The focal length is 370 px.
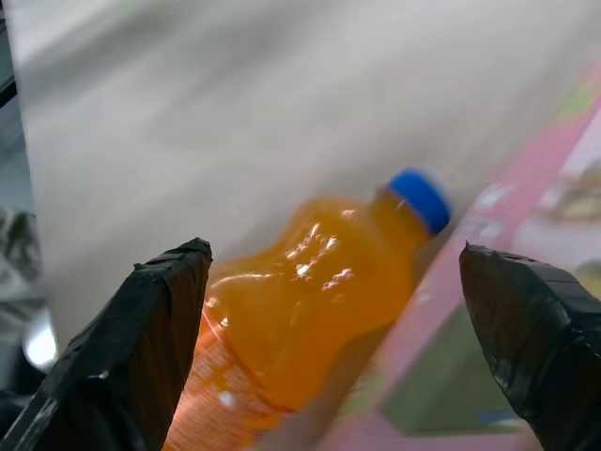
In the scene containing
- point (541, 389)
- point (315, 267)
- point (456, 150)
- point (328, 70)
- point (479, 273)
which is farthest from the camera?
point (328, 70)

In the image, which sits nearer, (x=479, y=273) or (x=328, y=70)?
(x=479, y=273)

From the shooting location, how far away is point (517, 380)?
0.07 m

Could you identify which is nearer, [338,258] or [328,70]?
[338,258]

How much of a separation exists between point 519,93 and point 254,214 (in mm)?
148

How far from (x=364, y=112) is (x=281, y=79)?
0.212ft

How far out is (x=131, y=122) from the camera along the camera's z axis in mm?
256

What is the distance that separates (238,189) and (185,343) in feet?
0.43

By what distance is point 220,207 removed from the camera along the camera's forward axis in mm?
200

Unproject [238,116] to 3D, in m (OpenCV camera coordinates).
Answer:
(-0.038, -0.069, 0.231)

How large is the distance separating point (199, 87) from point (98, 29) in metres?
0.17

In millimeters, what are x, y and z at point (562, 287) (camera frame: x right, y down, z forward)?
(49, 11, 69)

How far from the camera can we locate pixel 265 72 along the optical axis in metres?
0.24

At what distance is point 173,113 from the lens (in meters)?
0.25

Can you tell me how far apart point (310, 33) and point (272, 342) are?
220 mm

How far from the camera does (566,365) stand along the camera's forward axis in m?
0.06

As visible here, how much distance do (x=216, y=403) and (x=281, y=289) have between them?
0.04m

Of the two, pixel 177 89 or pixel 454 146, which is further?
pixel 177 89

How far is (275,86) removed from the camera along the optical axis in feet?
0.77

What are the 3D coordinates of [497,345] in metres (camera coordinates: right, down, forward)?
(0.044, 0.026, 0.082)

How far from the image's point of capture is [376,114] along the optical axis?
20.5cm

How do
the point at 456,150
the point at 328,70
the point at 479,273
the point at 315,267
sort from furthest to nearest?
the point at 328,70 > the point at 456,150 > the point at 315,267 > the point at 479,273

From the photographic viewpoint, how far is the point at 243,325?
0.11 meters
